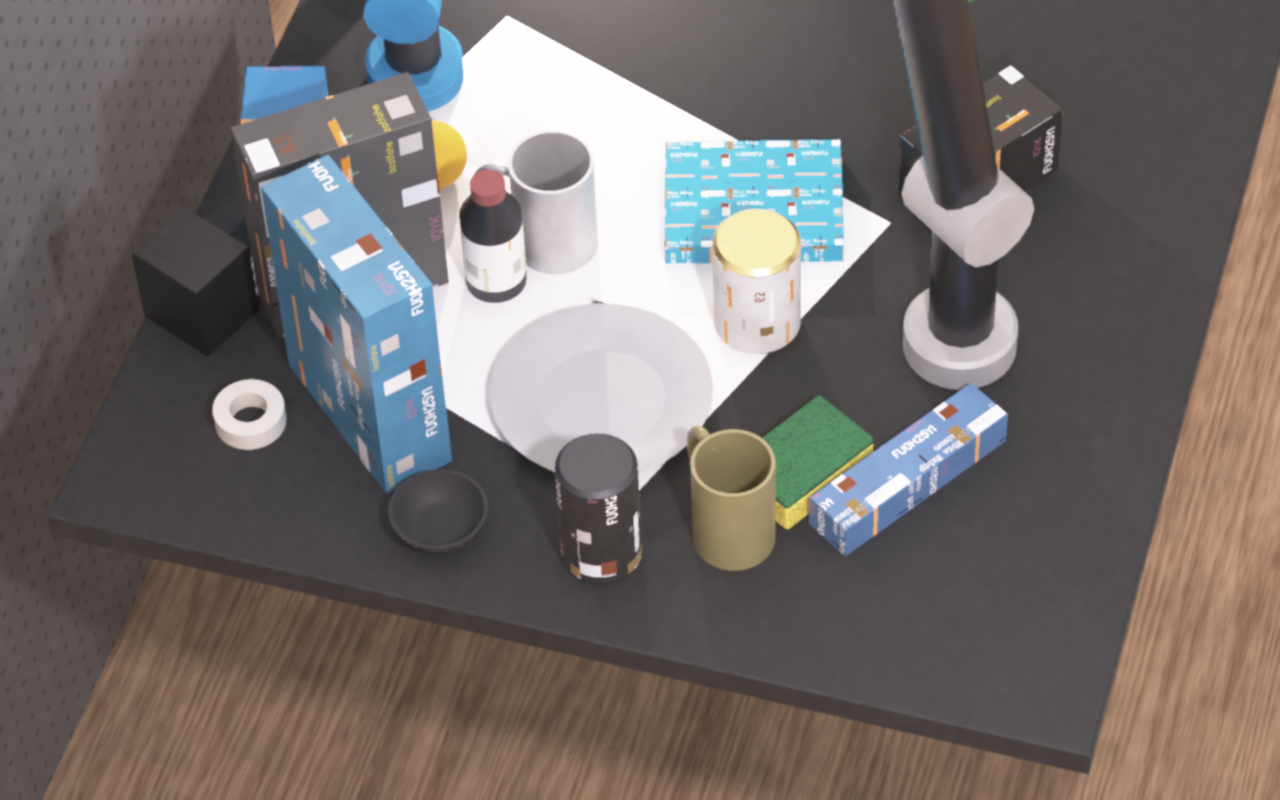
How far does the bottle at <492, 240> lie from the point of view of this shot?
3.25 m
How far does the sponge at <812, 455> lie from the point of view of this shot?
3.16 m
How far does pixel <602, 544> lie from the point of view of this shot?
3.08 m
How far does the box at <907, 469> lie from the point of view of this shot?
3.14 m
